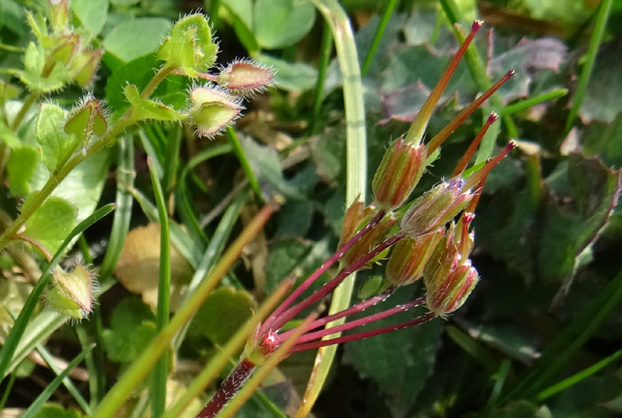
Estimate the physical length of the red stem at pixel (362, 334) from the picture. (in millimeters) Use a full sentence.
The real-world length of the red stem at pixel (362, 334) comes to approximately 13 millimetres.

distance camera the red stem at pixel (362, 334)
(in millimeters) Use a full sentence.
The distance between the camera and the red stem at pixel (362, 334) comes out to 74 millimetres.

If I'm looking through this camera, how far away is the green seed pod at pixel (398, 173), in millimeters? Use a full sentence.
The z-distance from the camera to the green seed pod at pixel (398, 173) is 74 millimetres.

